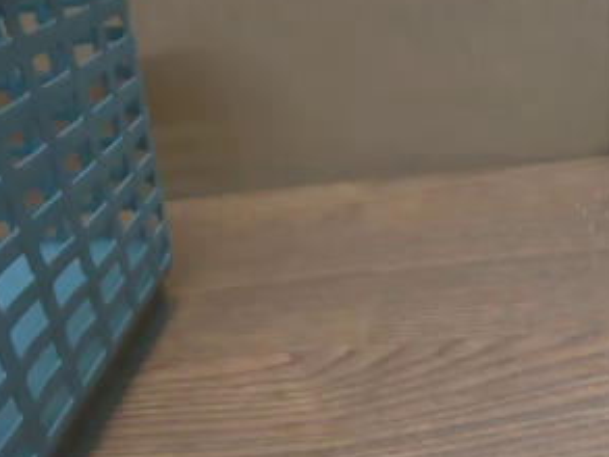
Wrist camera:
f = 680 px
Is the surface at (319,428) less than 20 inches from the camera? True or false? true
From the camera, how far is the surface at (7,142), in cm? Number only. 29.3
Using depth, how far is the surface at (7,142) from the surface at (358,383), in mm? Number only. 208
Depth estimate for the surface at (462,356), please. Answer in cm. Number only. 37.5
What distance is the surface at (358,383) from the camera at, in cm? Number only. 37.2
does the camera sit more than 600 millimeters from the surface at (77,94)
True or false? false
